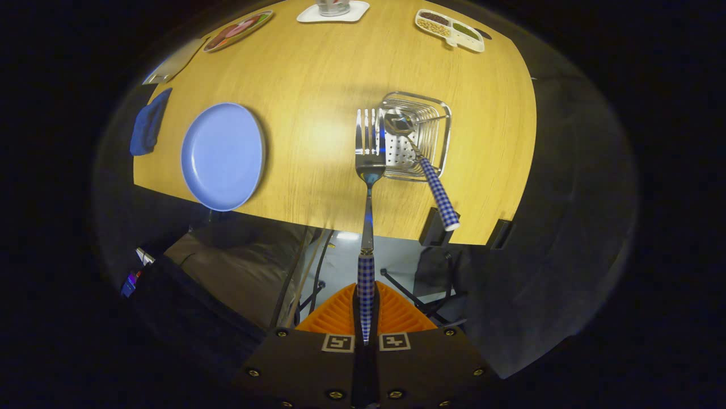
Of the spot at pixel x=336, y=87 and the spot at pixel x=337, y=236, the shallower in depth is the spot at pixel x=336, y=87.
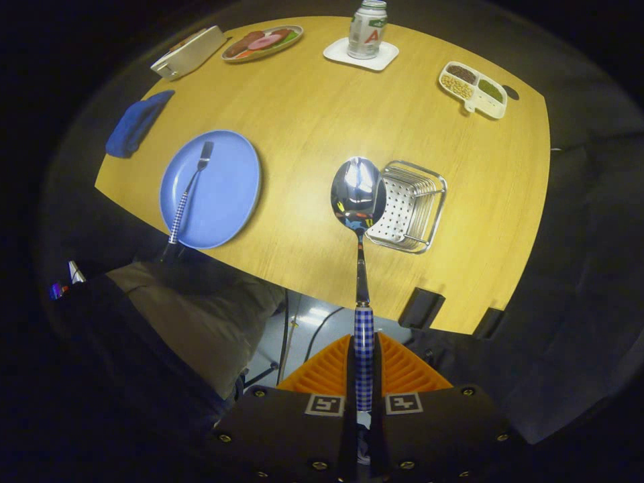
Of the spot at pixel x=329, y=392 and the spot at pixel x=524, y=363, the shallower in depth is the spot at pixel x=329, y=392.
